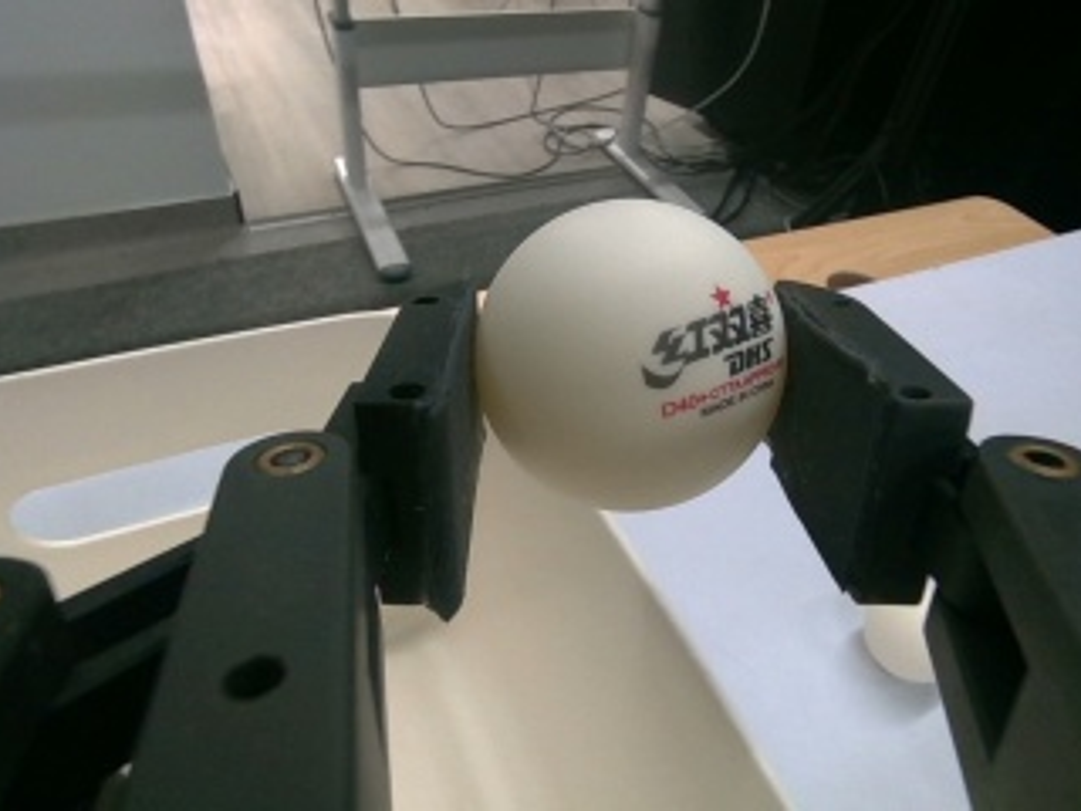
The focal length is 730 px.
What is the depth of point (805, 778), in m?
0.267
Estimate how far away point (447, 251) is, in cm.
168.6
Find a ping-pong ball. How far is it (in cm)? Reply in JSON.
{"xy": [630, 356], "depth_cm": 9.7}
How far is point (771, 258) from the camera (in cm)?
57.4
